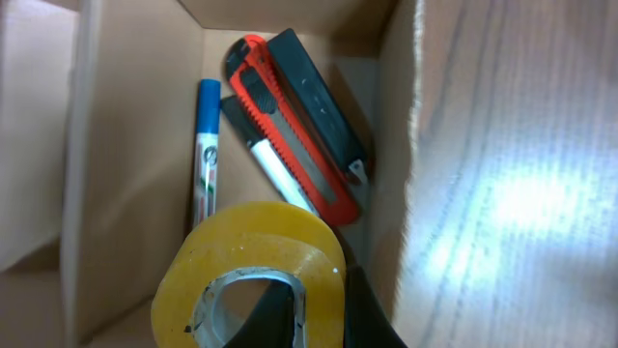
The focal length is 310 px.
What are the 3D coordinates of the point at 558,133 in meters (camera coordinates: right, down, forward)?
(0.176, -0.029, 0.221)

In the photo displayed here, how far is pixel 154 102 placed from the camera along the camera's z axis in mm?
181

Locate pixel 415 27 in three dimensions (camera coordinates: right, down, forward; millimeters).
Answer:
(46, -65, 138)

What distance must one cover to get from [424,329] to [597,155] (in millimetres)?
174

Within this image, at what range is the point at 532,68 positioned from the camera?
0.727ft

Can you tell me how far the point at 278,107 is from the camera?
0.728 ft

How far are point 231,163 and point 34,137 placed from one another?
160 mm

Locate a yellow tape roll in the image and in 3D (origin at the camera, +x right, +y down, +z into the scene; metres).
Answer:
[250, 241], at (-0.016, 0.017, 0.082)

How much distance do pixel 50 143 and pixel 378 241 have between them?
0.847 ft

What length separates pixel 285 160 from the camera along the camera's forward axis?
0.727ft

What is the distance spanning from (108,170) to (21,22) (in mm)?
180

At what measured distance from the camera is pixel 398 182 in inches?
5.89

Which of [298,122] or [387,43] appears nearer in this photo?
[387,43]

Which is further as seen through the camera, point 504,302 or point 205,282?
point 504,302

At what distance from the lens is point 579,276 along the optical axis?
0.721ft

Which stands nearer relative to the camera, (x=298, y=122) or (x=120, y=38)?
(x=120, y=38)

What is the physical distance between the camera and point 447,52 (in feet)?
0.738

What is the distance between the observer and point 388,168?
173mm
